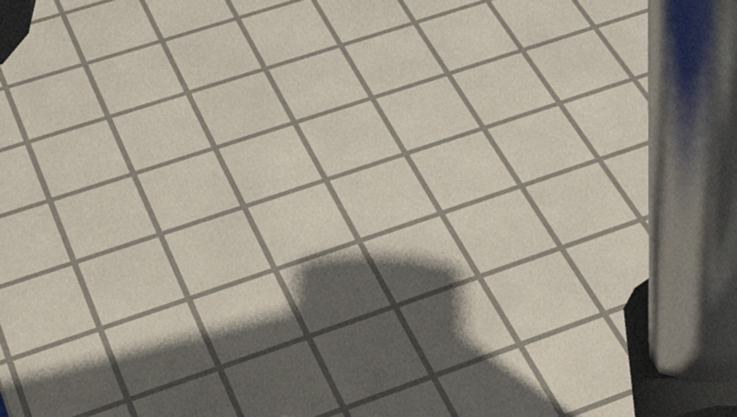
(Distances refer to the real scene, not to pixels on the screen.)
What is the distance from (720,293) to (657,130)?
0.254 ft

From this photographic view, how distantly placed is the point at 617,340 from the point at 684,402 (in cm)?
24.9

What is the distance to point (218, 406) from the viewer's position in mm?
876

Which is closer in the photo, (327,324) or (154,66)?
(327,324)

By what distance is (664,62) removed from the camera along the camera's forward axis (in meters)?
0.534

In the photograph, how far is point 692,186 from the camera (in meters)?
0.566

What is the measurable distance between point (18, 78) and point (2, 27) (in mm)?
604

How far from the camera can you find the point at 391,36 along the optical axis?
1059 millimetres

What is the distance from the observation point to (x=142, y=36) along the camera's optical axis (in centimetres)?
106.5

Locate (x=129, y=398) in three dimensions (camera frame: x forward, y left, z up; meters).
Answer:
(0.881, 0.128, -0.101)

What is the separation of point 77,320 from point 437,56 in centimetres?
29.0

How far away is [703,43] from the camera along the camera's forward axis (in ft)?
1.688

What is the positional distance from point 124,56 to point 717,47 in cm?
60.4

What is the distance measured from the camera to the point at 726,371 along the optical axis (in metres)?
0.643

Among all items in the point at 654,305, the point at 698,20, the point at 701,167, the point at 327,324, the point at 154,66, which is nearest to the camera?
the point at 698,20

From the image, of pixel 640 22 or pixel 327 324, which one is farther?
pixel 640 22

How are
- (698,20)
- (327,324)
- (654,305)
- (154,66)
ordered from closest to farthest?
(698,20)
(654,305)
(327,324)
(154,66)

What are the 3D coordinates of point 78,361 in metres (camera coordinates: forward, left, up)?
(0.898, 0.157, -0.083)

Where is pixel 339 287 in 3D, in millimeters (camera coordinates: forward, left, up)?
(926, 16, -45)

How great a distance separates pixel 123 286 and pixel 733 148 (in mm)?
468

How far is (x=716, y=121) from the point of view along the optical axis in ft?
1.764

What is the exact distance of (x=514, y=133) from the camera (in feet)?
3.282
